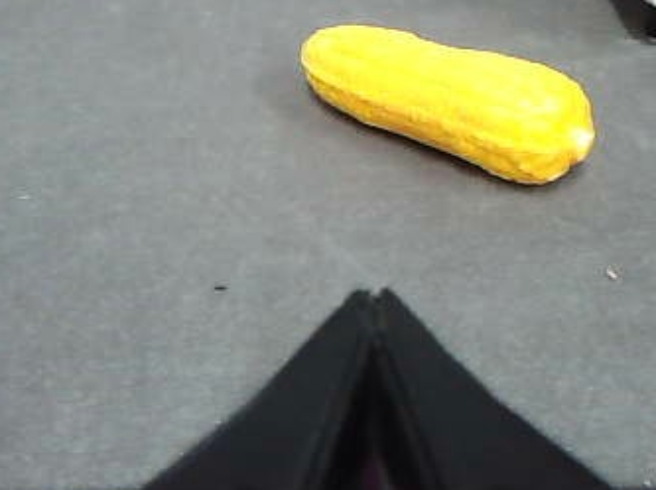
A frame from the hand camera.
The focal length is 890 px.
Prompt: need to line the fingers up with the elongated yellow vegetable, which way, left or right?
Response: Right.

Prompt: How far does the TCP still need to travel forward to reach the level of the elongated yellow vegetable?
Response: Approximately 21.8 centimetres.

